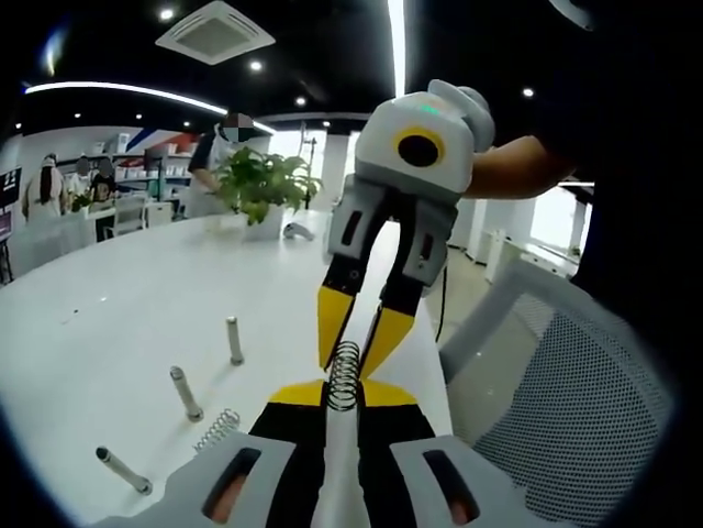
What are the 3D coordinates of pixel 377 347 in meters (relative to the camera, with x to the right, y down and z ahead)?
(0.016, 0.042, 0.127)

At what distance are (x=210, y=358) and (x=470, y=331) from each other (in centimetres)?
32.3

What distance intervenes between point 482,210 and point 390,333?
16.643ft

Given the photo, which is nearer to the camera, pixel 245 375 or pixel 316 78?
pixel 245 375

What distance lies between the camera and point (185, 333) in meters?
0.244

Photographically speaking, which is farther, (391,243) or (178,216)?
(178,216)

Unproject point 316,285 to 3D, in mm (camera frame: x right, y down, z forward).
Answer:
(-61, 23, 453)

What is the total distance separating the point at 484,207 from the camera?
406.0 cm

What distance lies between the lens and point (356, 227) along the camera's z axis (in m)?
0.146

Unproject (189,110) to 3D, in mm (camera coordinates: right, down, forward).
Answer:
(-3419, -3509, 3173)

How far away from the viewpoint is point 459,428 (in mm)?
195

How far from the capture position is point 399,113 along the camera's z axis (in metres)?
0.098

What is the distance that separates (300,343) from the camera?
0.908 feet

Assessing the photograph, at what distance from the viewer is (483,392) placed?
210 mm

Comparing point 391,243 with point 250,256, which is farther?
point 391,243

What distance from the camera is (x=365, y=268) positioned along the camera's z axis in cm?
14.2

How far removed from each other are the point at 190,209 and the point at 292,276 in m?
1.271

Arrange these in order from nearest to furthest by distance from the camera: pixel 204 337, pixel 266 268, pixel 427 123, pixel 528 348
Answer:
1. pixel 427 123
2. pixel 528 348
3. pixel 204 337
4. pixel 266 268

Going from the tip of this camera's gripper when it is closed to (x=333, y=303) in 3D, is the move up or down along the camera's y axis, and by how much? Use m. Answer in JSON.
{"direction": "up", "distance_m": 0.042}

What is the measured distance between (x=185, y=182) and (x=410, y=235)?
5168 millimetres

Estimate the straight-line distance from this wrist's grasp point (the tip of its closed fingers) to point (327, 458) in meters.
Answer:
0.090

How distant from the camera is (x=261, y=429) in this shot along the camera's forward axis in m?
0.061

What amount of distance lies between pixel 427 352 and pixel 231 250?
0.572 m

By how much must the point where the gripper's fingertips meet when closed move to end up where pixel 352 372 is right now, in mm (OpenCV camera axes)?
(-1, -4, 5)

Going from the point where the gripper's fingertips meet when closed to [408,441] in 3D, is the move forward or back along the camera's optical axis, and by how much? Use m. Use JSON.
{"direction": "back", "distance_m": 0.060}

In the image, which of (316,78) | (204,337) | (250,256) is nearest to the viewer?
(204,337)

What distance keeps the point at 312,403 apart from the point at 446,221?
5.31 inches
